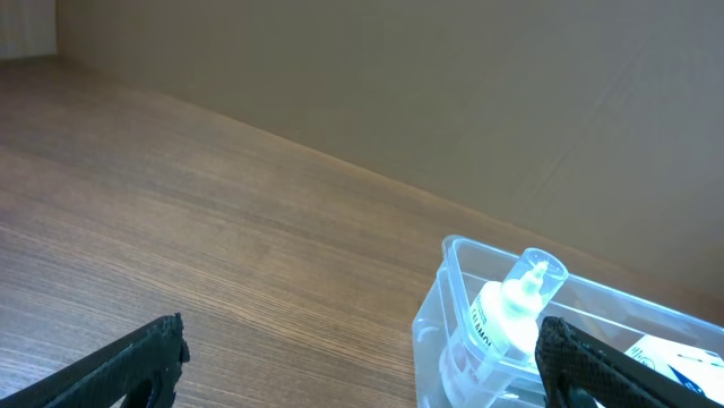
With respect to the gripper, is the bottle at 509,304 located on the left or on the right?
right
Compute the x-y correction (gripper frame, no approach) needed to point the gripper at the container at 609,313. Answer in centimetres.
You'd move 22.5 cm right and 16.2 cm down.
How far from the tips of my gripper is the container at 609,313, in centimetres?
About 33.3 cm straight-line.
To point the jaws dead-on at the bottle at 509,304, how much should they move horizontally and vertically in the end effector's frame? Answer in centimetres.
Move the gripper 9.8 cm right and 9.4 cm down.
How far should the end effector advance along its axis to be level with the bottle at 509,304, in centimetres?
I'd say 11.9 cm.
